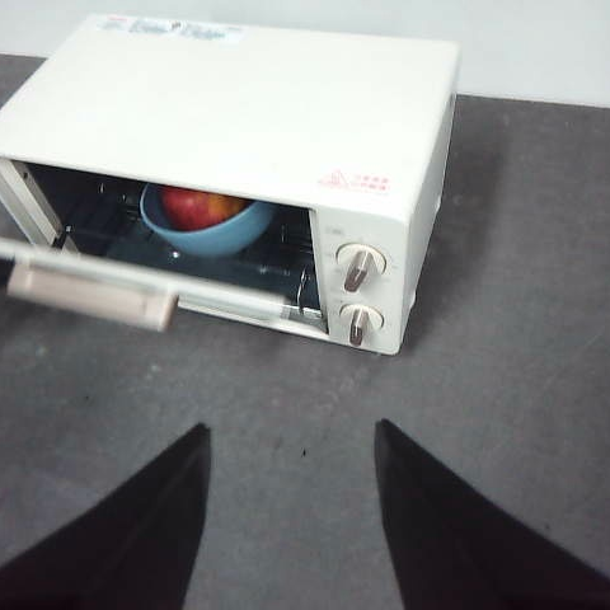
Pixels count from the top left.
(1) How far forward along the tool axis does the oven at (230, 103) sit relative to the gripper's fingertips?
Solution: 0.372 metres
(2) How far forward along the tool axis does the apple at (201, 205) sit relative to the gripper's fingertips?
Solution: 0.346 metres
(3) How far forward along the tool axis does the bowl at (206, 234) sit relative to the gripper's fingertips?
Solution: 0.341 metres
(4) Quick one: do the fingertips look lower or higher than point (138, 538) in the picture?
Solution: higher
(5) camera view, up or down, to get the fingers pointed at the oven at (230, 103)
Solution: up
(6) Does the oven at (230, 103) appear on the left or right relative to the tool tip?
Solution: left
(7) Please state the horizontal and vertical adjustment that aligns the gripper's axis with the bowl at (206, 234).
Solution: left by 0.066 metres / down by 0.042 metres
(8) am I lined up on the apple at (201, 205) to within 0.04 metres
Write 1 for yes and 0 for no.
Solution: 0
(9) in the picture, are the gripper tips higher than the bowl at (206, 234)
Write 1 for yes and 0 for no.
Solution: 0
